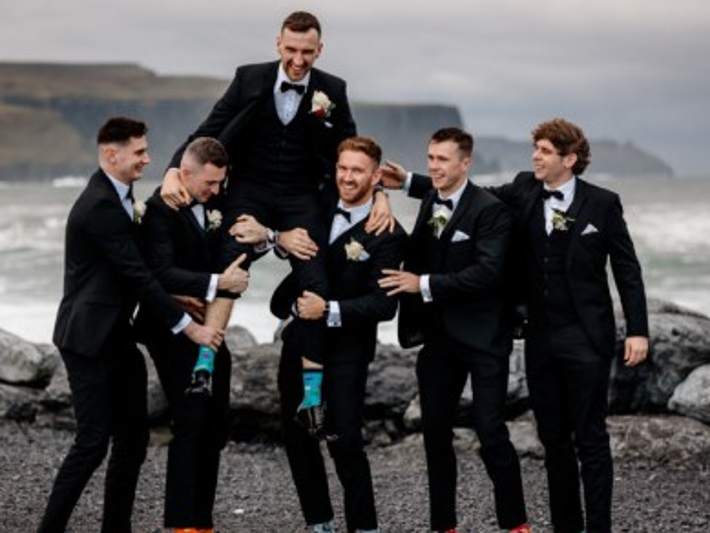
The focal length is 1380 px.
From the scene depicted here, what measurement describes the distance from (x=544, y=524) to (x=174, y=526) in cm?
246

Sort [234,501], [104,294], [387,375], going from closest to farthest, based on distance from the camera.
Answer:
[104,294]
[234,501]
[387,375]

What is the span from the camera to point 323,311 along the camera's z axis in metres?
7.20

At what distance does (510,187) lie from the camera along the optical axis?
7625 mm

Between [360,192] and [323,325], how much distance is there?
0.74 m

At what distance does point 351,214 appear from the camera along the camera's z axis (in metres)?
7.44

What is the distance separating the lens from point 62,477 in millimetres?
7060

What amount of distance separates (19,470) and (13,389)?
2768 millimetres

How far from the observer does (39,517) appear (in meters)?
8.63

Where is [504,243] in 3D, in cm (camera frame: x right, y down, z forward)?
(79, -12, 731)

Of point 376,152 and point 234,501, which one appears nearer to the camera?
point 376,152

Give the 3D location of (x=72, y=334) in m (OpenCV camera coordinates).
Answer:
(-1.44, 0.35, 6.96)

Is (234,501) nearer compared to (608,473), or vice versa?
(608,473)

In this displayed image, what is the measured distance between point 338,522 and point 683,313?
6140 mm

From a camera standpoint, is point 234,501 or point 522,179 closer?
point 522,179

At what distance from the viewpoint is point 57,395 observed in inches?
492

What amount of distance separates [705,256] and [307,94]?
1349 inches

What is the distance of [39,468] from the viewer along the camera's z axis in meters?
10.4

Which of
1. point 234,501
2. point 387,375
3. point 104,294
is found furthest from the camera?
point 387,375

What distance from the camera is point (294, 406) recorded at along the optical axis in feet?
24.4

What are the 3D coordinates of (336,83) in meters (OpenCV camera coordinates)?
(-0.10, -1.04, 7.86)

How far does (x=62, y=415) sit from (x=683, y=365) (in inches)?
217

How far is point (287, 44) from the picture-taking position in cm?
751
